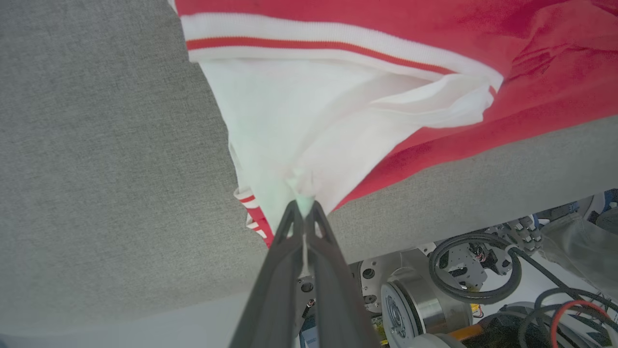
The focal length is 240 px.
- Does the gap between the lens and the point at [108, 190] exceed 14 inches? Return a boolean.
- False
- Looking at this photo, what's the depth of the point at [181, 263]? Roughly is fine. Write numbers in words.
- Eight inches.
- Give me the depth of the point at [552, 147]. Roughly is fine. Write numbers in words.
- Nine inches.
